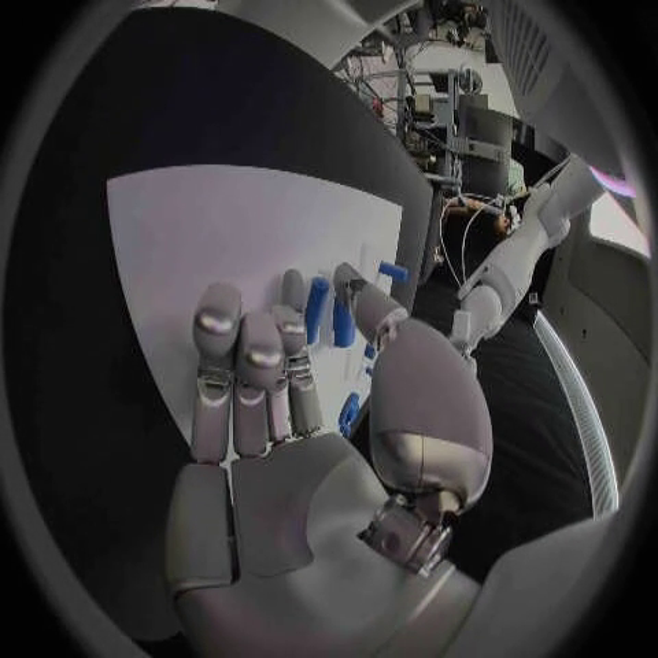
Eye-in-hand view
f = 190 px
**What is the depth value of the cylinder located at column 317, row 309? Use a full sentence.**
The distance between the lens and the cylinder located at column 317, row 309 is 15.4 cm.

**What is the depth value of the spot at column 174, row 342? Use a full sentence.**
The distance between the lens and the spot at column 174, row 342 is 8.5 cm.

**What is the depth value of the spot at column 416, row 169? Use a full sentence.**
The distance between the lens and the spot at column 416, row 169 is 33.2 cm.

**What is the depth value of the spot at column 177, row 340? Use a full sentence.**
The distance between the lens and the spot at column 177, row 340 is 8.6 cm.

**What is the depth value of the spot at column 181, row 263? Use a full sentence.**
The distance between the lens and the spot at column 181, row 263 is 7.9 cm.

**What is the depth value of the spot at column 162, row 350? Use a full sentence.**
The distance between the lens and the spot at column 162, row 350 is 8.0 cm.

